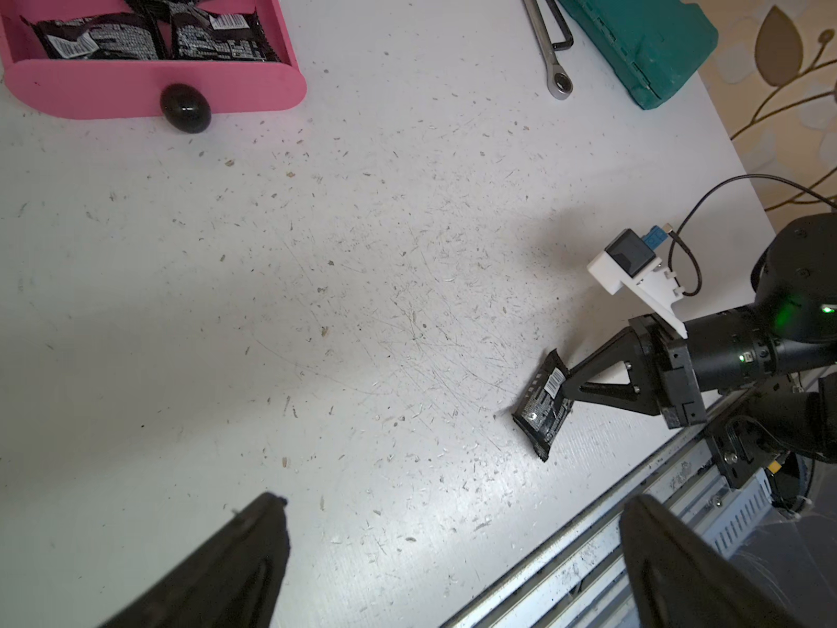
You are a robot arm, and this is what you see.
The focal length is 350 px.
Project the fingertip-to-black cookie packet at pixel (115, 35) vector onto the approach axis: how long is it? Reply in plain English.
The approach depth from the fingertips to the black cookie packet at pixel (115, 35) is about 23 cm.
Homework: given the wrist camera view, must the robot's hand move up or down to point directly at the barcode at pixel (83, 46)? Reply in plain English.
Seen from the hand camera, aiming at the barcode at pixel (83, 46) calls for a shift up.
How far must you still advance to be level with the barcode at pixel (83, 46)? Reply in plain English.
The along-axis distance from the fingertips to the barcode at pixel (83, 46) works out to 23 cm.
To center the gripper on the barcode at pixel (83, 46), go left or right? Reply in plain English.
The barcode at pixel (83, 46) lies to the gripper's left.
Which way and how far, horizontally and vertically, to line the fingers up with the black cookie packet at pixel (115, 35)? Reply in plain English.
The end effector points straight at the black cookie packet at pixel (115, 35) after shifting 24 cm left and 14 cm up.
